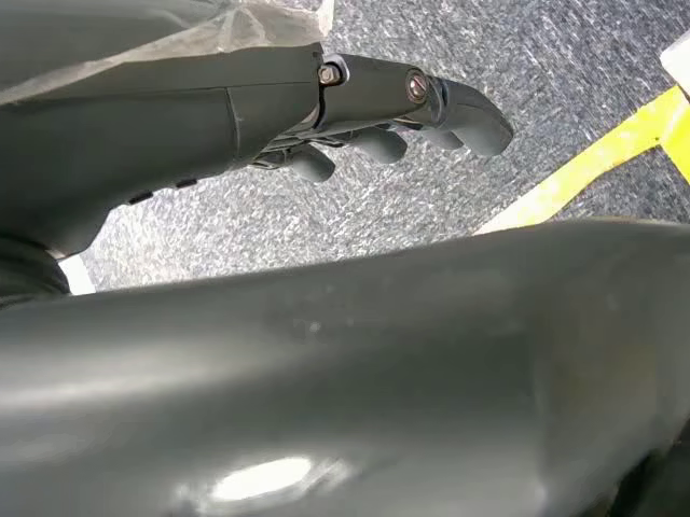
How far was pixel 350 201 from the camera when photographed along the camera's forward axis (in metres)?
0.919

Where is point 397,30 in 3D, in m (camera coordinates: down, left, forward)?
(-0.387, -0.089, 0.778)

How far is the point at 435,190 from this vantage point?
802 millimetres

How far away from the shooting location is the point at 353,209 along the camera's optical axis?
92.1cm

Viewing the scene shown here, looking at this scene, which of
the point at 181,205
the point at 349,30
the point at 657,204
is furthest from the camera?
the point at 181,205

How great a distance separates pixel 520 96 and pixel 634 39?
0.159 metres

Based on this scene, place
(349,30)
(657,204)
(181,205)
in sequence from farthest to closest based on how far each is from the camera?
1. (181,205)
2. (349,30)
3. (657,204)

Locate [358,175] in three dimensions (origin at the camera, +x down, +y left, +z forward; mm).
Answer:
(-161, -27, 892)

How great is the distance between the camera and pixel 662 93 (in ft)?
1.880

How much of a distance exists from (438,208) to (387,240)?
5.03 inches

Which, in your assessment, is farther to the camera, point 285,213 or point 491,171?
point 285,213

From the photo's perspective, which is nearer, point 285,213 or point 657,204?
point 657,204

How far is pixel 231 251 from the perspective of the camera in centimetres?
117.7

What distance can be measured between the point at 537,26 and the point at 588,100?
0.431 feet

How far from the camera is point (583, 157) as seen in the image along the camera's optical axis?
25.35 inches

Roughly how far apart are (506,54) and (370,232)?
1.286ft

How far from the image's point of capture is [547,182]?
683 millimetres

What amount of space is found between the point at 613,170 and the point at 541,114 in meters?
0.131

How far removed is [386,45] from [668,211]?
51.5 centimetres

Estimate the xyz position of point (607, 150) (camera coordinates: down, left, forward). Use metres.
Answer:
(-0.152, -0.367, 0.625)

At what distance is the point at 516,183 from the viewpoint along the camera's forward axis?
712 millimetres

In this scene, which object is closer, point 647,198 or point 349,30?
point 647,198

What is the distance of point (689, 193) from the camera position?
57.9cm
